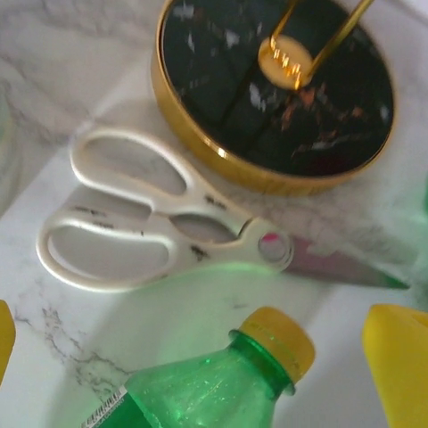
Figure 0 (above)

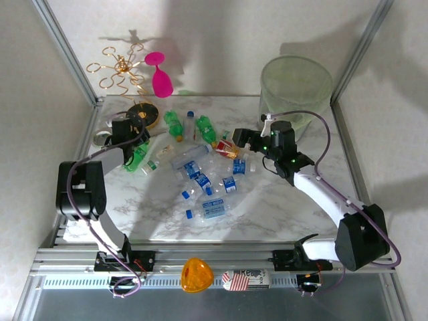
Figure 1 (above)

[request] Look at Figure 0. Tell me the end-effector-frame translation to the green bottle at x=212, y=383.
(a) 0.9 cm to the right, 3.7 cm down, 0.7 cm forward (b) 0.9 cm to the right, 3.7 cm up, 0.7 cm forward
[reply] a
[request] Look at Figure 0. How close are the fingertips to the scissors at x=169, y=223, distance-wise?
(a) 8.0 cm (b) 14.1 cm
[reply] a
